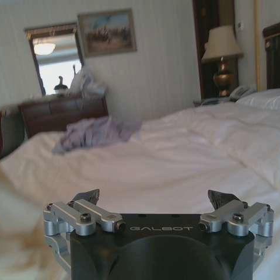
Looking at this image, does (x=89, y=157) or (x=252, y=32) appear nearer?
(x=89, y=157)

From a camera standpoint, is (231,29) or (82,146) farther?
(231,29)

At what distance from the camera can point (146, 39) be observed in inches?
138.65

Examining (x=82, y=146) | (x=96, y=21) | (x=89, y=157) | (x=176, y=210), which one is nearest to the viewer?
(x=176, y=210)

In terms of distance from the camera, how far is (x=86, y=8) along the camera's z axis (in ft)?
10.913

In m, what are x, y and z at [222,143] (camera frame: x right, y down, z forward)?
(0.315, 0.012, 0.869)

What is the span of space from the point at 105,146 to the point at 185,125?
0.495m

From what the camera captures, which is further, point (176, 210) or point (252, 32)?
point (252, 32)

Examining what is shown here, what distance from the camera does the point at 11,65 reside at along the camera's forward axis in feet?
11.011

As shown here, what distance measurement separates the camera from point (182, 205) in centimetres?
53.9

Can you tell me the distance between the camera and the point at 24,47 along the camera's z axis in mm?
3328

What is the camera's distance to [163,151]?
93.2 cm

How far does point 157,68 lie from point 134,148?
2.842 metres

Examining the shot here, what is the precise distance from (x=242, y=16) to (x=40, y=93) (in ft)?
9.433

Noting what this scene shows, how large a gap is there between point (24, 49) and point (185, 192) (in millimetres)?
3590

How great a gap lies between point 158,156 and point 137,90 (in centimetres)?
290.8

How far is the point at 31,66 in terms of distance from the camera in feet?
11.127

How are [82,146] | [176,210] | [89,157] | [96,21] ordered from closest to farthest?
1. [176,210]
2. [89,157]
3. [82,146]
4. [96,21]

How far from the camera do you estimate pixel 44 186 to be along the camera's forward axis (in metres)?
0.772

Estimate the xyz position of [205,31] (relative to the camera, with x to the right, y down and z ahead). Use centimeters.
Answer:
(99.5, -164.2, 345.0)

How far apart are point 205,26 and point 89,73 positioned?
187.8 cm

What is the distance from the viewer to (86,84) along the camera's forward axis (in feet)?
10.208

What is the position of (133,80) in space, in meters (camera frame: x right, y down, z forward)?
(-0.105, -0.937, 3.629)
